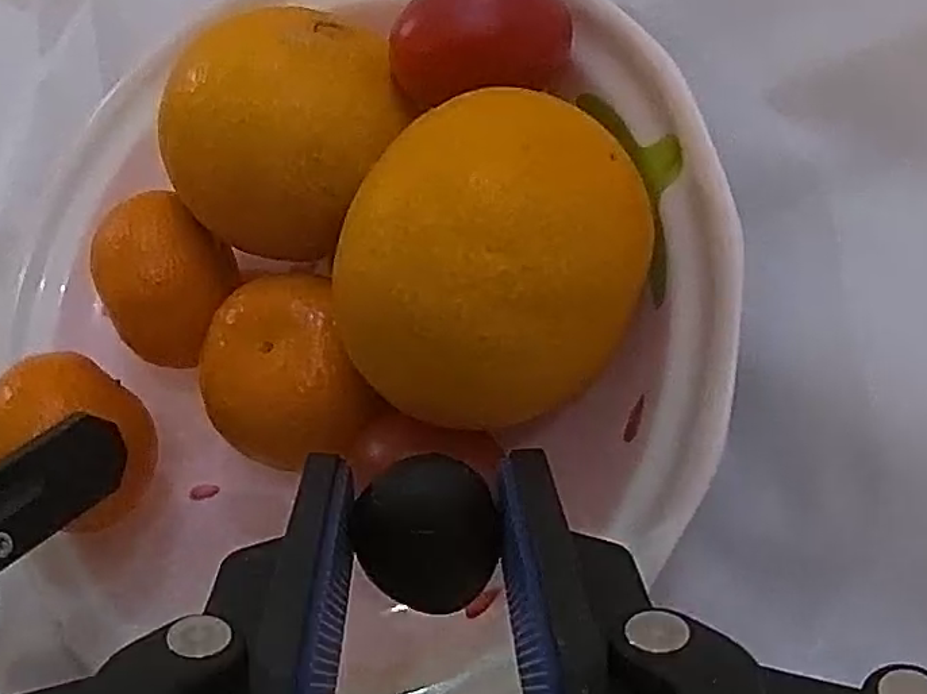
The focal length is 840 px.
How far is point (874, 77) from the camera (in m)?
0.14
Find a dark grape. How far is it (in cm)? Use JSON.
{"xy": [426, 532], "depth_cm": 10.9}
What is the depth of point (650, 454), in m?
0.14
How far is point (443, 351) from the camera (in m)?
0.14
